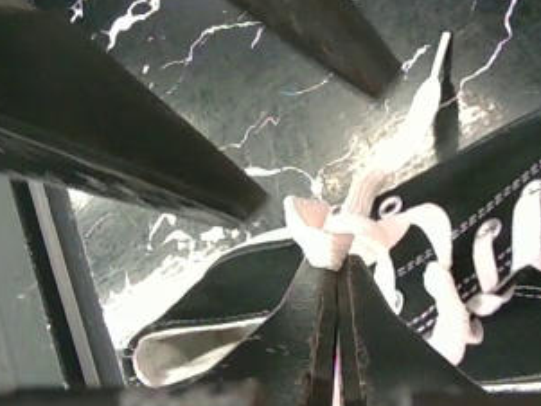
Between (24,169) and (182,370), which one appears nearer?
(24,169)

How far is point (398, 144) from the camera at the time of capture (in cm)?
26.8

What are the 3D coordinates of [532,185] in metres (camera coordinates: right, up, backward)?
(0.072, 0.005, -0.187)

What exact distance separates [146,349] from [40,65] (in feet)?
0.498

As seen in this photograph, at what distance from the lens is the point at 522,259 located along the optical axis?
0.593 feet

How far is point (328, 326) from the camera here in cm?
10.1

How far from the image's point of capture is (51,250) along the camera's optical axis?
1.344 feet

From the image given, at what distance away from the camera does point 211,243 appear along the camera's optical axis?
1.079ft

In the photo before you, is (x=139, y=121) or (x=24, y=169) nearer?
(x=24, y=169)

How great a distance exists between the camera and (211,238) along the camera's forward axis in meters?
0.329

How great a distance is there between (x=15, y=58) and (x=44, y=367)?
0.323 metres

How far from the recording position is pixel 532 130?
203 mm

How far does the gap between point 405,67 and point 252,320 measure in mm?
112

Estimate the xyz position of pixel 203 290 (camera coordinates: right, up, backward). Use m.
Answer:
(-0.024, -0.032, -0.265)

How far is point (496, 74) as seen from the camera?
24.3cm

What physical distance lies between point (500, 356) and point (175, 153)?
0.451 feet

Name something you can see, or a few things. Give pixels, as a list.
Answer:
- white lace [335, 229]
